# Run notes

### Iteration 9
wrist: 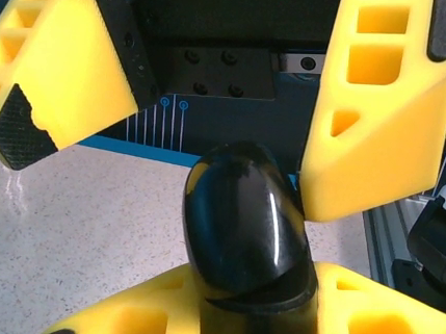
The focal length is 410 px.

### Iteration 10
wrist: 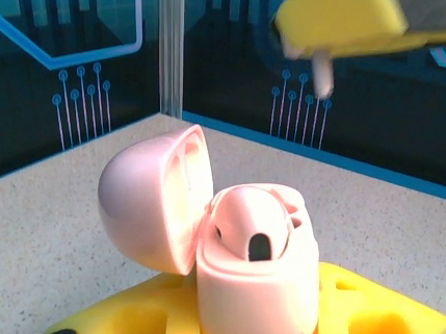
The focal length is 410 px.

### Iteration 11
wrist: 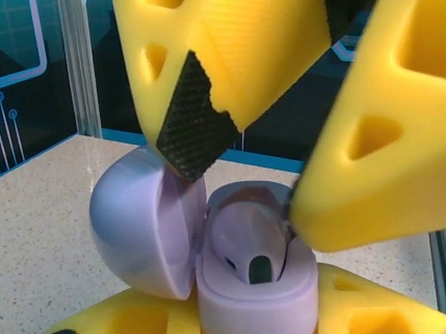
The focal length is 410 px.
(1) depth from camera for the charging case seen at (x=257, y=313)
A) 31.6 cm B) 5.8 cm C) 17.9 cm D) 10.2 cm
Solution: B
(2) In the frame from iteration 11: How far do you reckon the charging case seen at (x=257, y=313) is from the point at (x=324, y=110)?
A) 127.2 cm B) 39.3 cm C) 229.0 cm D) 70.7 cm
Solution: D
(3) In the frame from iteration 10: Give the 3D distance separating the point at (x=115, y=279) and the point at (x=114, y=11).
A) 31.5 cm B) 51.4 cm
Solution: B
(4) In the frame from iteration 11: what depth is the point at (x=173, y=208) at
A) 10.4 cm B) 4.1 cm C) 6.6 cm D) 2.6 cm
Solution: C
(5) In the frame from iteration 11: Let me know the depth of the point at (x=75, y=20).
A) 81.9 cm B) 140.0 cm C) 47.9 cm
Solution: A
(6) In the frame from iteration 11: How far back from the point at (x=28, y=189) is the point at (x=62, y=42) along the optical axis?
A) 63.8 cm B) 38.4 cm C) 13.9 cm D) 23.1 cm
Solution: C
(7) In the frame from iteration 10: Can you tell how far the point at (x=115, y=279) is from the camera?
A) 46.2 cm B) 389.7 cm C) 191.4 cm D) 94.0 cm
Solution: A
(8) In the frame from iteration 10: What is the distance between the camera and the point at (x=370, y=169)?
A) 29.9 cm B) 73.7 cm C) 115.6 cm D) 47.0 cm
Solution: B
